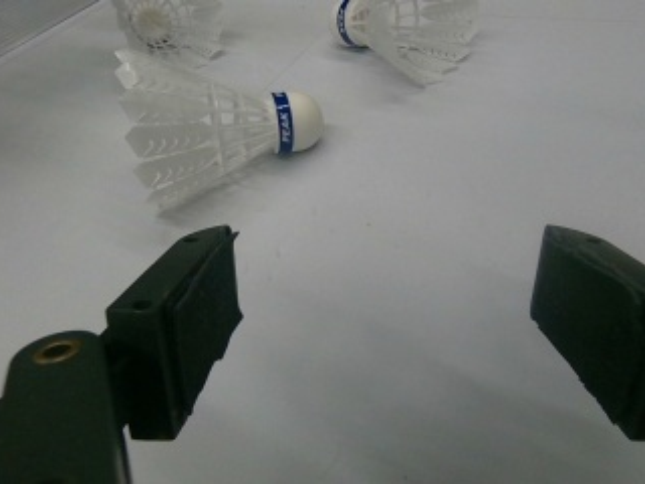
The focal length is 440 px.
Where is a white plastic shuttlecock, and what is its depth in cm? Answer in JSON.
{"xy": [418, 33], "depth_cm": 22.5}
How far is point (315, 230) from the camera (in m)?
0.17
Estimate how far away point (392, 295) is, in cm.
14.2
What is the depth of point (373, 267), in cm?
15.1
